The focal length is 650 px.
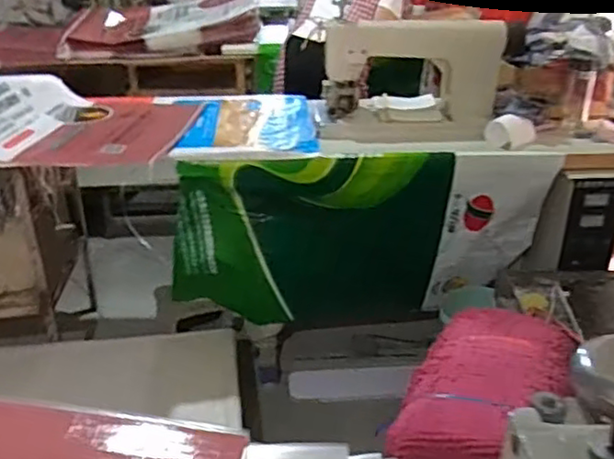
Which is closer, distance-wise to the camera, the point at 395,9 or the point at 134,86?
the point at 395,9

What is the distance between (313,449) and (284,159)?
37.40 inches

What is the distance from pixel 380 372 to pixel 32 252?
101.4 cm

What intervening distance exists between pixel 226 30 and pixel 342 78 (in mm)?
1180

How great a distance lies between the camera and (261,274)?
173.5 centimetres

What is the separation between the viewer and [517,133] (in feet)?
5.328

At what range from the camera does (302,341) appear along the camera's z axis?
1.922 m

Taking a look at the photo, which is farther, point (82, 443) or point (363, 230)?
point (363, 230)

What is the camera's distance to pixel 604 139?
1.656 meters

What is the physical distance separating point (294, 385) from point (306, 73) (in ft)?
3.644

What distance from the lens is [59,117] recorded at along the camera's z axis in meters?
1.682

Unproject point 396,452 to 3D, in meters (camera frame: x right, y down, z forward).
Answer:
(0.132, 0.328, 0.960)

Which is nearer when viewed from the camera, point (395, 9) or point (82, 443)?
point (82, 443)

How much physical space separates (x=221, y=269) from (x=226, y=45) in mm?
1326

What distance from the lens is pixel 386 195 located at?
64.78 inches

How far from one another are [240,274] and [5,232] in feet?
1.959

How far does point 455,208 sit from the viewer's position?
161.8 centimetres

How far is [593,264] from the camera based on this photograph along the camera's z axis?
64.87 inches

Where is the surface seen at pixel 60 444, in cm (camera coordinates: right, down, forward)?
(-23.5, 20.5, 62.1)

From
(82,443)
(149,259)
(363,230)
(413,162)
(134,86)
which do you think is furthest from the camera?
(134,86)

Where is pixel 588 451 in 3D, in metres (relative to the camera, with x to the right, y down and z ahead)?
(0.132, 0.104, 0.307)

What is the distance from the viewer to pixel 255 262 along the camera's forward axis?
170.2cm

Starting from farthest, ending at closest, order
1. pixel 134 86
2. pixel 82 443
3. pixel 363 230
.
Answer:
pixel 134 86 → pixel 363 230 → pixel 82 443
